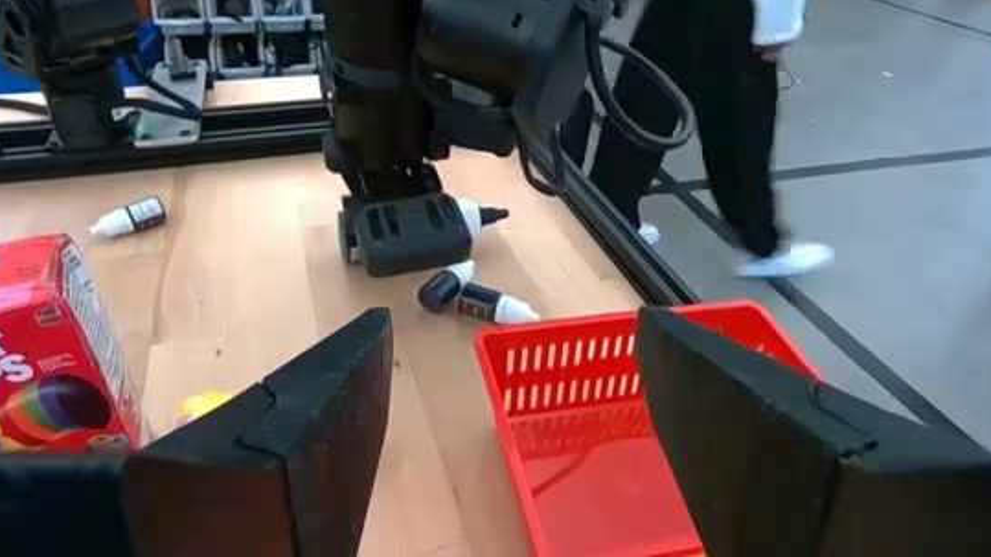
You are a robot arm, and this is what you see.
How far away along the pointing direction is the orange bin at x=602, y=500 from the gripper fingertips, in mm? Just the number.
114
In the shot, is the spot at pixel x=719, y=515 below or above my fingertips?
below
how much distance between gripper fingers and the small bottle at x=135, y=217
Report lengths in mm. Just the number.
382
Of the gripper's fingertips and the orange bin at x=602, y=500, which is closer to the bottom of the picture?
the orange bin at x=602, y=500
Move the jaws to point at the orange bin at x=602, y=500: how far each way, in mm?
right: 57, down: 155
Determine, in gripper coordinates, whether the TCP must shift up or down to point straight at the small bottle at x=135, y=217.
down
